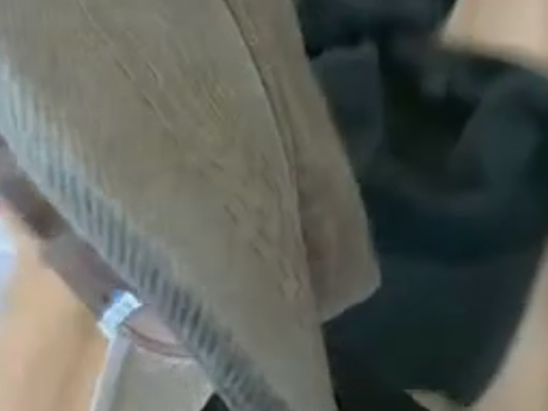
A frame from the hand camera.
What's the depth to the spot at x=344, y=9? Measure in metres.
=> 0.399 metres.
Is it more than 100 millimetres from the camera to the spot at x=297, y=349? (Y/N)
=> N.
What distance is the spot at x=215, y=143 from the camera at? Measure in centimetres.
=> 8.1 centimetres.
